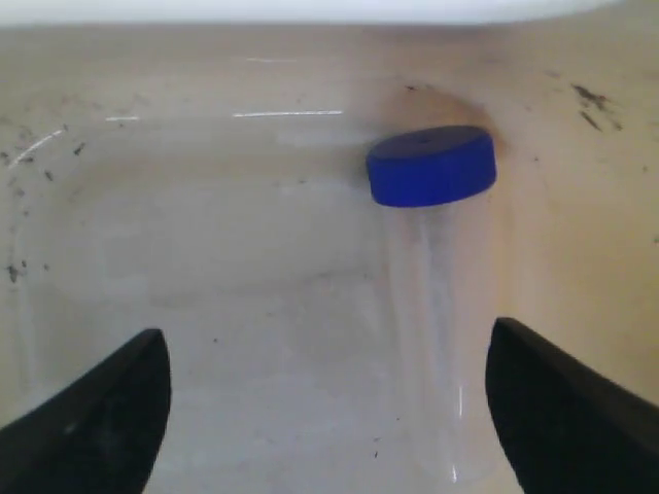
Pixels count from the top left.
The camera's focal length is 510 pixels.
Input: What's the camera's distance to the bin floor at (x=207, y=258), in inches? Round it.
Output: 6
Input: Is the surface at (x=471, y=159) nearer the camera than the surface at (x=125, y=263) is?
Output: yes
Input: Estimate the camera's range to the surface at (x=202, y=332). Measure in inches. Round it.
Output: 6
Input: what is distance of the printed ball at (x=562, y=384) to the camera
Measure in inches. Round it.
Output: not found
